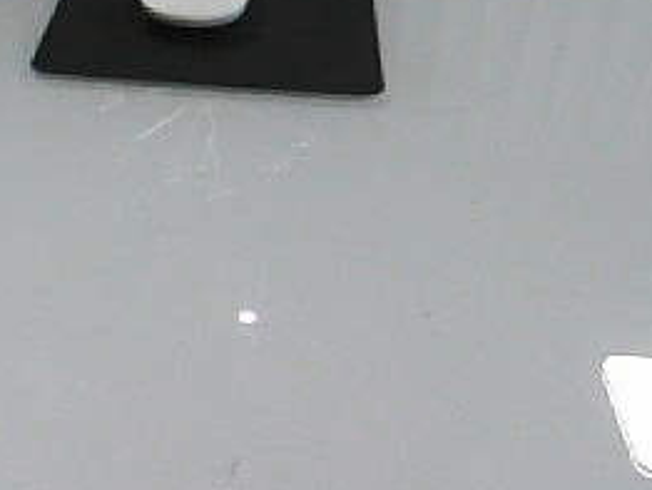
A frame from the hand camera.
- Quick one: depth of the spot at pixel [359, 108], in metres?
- Approximately 0.558m.
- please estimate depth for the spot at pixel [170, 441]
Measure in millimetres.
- It's roughly 355mm from the lens.
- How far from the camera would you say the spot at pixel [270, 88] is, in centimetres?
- Looks like 56.5cm.
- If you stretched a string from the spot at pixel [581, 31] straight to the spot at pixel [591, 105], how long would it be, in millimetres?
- Estimated: 91mm.
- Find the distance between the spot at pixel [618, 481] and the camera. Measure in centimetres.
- The spot at pixel [618, 481] sits about 36.4cm away.
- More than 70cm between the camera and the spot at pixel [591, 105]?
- no
